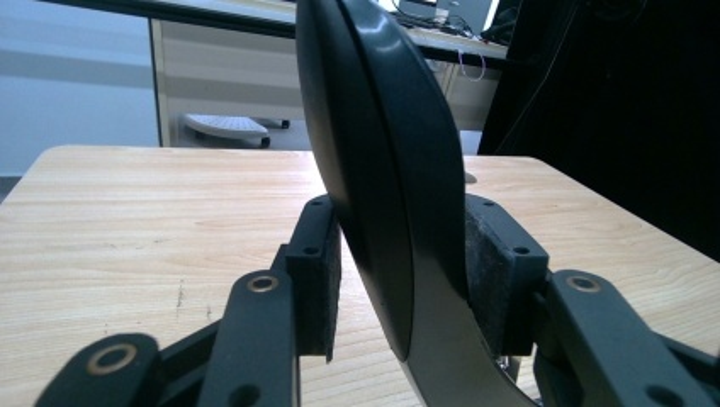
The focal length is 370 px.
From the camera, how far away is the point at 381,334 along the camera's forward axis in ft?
0.917

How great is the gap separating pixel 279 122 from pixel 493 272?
7.269 ft

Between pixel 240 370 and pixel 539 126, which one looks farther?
pixel 539 126

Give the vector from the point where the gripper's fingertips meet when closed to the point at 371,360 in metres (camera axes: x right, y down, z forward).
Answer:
(-0.002, 0.105, 0.146)

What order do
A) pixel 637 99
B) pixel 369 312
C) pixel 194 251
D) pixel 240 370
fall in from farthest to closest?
pixel 637 99 → pixel 194 251 → pixel 369 312 → pixel 240 370

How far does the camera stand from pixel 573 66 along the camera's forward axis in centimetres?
133.4

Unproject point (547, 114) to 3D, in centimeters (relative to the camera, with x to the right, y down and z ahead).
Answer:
(73.1, -34.2, 142.0)

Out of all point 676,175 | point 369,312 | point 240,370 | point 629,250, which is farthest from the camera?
point 676,175

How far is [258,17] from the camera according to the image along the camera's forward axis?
38.80 inches

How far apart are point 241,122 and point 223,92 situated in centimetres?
54.3

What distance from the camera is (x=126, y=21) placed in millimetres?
1086

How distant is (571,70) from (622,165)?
1.274 ft

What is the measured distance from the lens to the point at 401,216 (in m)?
0.072

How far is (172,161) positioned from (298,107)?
3.572 feet

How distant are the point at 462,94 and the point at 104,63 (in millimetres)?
1360

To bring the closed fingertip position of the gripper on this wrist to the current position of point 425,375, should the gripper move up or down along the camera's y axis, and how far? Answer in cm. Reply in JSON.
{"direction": "down", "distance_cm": 3.6}

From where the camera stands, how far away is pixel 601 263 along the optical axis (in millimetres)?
430

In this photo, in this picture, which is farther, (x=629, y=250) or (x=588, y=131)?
(x=588, y=131)

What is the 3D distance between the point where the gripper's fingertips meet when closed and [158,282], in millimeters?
244

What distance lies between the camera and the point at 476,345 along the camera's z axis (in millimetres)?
86

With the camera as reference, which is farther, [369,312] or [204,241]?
[204,241]

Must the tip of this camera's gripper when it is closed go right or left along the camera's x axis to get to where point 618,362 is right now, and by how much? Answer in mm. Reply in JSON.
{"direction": "right", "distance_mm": 25}

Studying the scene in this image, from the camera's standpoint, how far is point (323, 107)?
0.071m

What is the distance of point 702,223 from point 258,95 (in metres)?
1.510

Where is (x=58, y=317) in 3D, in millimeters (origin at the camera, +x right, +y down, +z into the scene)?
(-199, 76, 241)

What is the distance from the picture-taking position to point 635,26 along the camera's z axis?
121.1cm

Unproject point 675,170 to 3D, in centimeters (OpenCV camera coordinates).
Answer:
(98.6, -10.0, 113.8)
